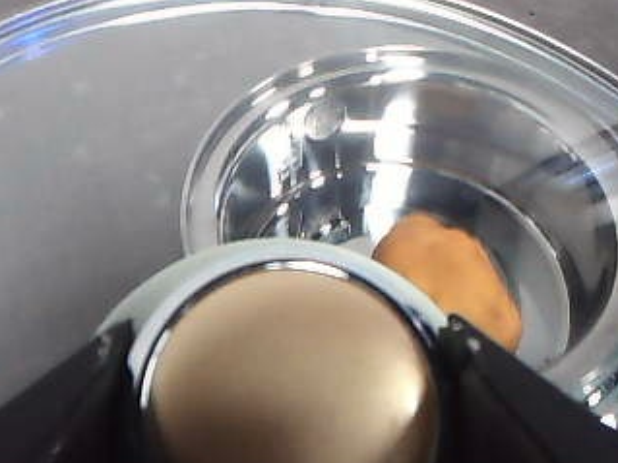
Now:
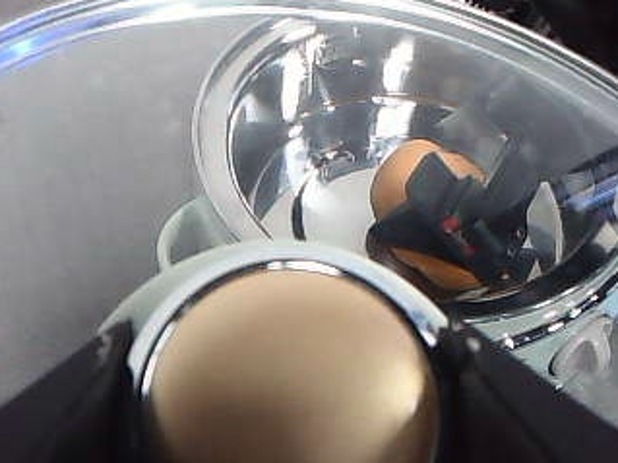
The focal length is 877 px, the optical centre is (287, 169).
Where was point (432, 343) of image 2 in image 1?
on the gripper
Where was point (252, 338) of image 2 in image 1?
moved
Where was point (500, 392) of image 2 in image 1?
on the gripper
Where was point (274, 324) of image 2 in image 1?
moved
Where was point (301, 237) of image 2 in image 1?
hidden
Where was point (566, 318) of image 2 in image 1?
hidden
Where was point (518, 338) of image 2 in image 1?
hidden
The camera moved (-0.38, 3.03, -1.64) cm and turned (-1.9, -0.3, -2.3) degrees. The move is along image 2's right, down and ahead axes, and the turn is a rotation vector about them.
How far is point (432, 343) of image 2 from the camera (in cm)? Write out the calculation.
In image 1: it moves with the camera, so can't triangulate
Depth ≈ 11.5 cm
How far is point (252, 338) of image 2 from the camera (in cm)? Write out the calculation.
In image 1: it moved, so can't triangulate
Depth ≈ 11.0 cm
